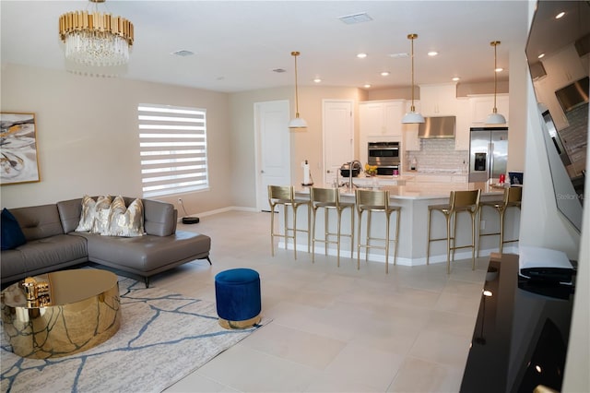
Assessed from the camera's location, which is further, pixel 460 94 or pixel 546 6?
pixel 460 94

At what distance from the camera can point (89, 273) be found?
3854 millimetres

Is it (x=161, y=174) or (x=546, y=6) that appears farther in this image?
(x=161, y=174)

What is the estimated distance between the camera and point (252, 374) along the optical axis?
112 inches

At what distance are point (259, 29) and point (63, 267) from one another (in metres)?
3.59

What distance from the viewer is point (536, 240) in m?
2.25

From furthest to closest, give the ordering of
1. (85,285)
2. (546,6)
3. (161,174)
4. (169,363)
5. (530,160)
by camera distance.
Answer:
1. (161,174)
2. (85,285)
3. (169,363)
4. (530,160)
5. (546,6)

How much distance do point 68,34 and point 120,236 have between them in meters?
2.73

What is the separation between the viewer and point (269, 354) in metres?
3.09

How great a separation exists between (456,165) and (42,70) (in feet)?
25.4

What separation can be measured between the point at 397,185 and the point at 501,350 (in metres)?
4.85

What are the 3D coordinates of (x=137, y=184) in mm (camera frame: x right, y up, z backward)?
(-2831, 224, -7375)

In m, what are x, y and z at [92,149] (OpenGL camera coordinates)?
(-3.25, 0.75, -6.57)

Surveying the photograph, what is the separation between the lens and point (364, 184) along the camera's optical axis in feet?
20.5

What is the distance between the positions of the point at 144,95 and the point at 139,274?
13.1ft

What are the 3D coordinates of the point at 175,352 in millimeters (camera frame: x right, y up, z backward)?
(-917, -1200, -3145)

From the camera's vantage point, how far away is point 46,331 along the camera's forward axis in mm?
3074

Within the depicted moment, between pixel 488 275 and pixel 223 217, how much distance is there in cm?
706

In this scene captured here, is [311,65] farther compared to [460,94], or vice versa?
[460,94]

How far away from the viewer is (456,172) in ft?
28.3

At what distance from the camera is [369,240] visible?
5.37 m

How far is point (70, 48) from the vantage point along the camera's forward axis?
3.24 meters

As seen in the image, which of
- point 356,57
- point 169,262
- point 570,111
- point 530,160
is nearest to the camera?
point 570,111
